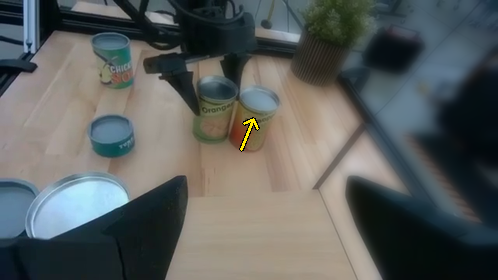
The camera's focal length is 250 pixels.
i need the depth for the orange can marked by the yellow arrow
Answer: 40.9 cm
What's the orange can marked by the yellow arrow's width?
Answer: 6.0 cm
